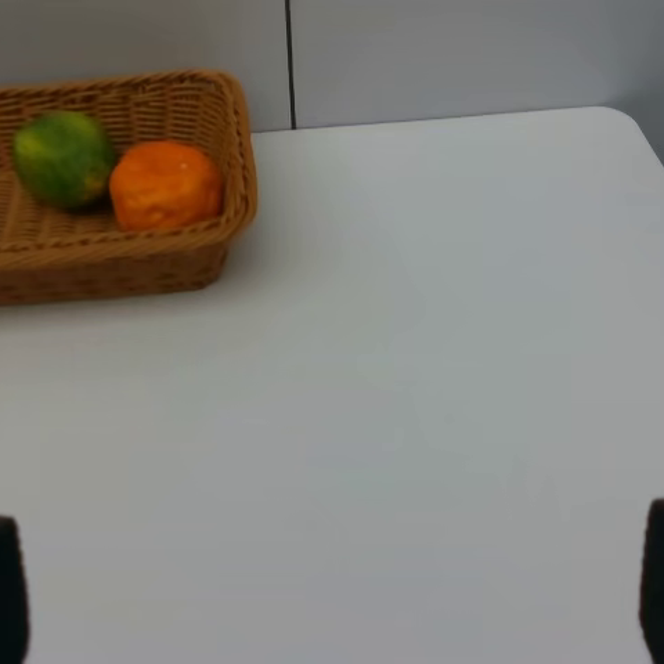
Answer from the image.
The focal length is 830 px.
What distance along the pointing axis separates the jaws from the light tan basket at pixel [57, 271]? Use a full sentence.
Ignoring sideways offset, the light tan basket at pixel [57, 271] is ahead of the fingertips along the tool axis by 15.0 in.
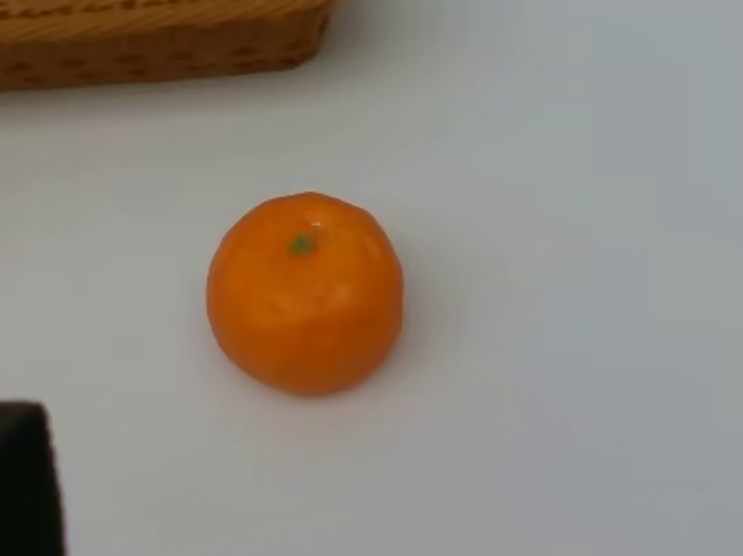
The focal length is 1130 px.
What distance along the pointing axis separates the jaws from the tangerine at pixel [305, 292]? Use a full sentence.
Ignoring sideways offset, the tangerine at pixel [305, 292] is ahead of the fingertips along the tool axis by 9.5 in.
